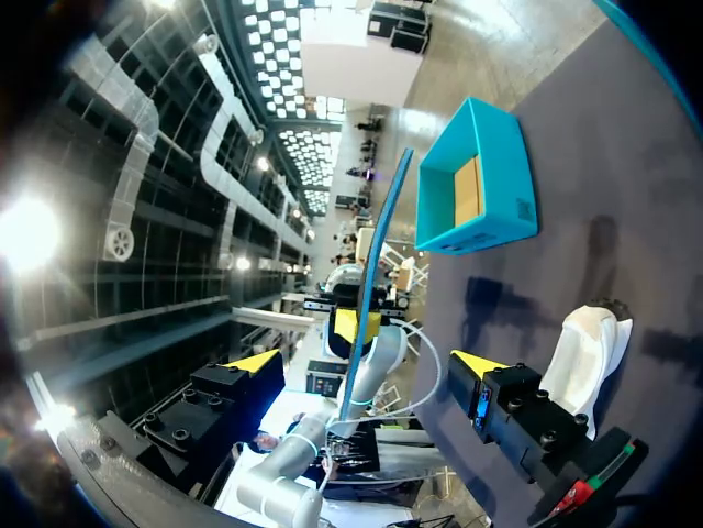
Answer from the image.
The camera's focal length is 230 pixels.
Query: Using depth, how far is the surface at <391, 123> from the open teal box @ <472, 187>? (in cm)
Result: 679.9 cm
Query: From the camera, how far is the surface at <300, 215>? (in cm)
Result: 747.5 cm
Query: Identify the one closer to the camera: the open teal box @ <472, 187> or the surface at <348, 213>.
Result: the open teal box @ <472, 187>
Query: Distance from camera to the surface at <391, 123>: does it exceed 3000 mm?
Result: yes
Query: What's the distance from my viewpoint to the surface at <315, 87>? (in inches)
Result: 172.1 in
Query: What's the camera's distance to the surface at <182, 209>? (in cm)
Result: 371.8 cm
